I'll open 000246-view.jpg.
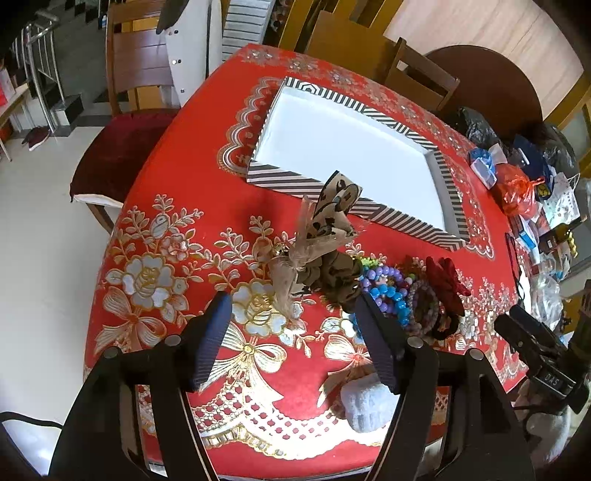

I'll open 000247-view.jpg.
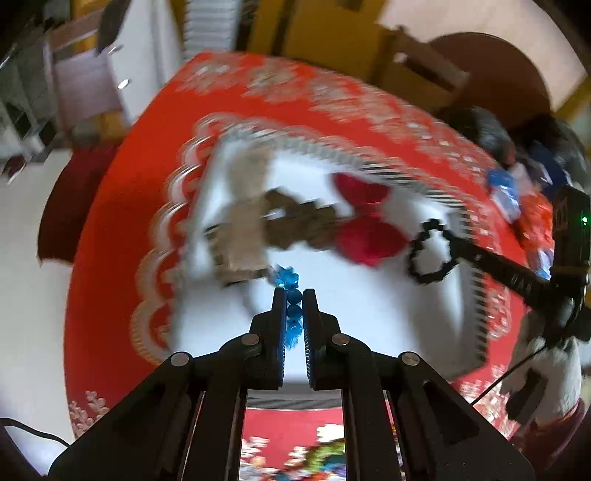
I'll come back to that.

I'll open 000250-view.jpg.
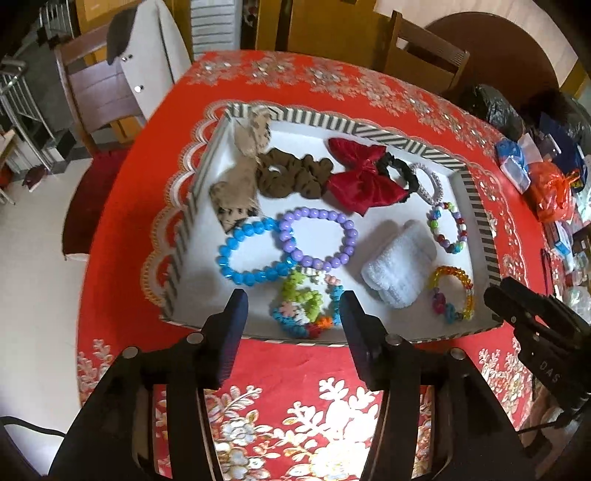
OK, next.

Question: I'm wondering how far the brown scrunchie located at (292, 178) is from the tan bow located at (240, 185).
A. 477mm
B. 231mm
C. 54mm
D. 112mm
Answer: C

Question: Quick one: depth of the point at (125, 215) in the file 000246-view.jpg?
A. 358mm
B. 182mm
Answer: B

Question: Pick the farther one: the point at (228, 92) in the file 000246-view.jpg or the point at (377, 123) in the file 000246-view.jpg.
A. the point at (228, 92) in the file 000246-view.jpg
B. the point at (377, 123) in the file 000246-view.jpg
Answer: B

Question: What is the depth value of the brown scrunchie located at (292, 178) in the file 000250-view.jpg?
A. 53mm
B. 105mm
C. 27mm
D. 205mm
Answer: D

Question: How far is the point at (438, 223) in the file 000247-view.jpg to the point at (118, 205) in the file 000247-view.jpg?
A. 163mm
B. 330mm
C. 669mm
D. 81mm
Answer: B

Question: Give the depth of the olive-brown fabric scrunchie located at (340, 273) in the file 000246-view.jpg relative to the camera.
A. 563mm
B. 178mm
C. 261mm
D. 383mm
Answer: B

